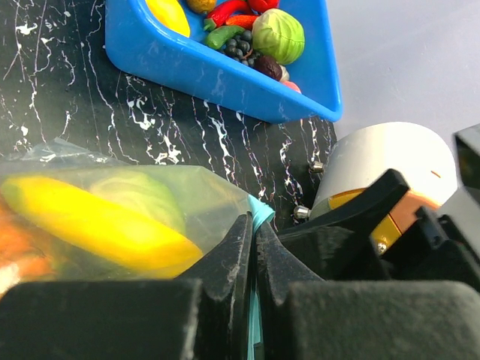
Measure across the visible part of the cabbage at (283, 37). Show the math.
Actual size ≈ 9.7 cm
Endpoints: (254, 21), (303, 49)
Size in pixels = √((303 - 254)² + (49 - 21)²) = 56 px
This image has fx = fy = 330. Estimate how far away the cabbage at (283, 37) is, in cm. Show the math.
Distance = focal length × actual size / size in pixels = 330 × 9.7 / 56 = 57.2 cm
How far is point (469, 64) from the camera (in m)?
0.660
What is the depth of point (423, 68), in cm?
71.5
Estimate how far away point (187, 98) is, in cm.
47.4
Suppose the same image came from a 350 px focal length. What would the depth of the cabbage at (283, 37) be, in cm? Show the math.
Distance = focal length × actual size / size in pixels = 350 × 9.7 / 56 = 60.6 cm
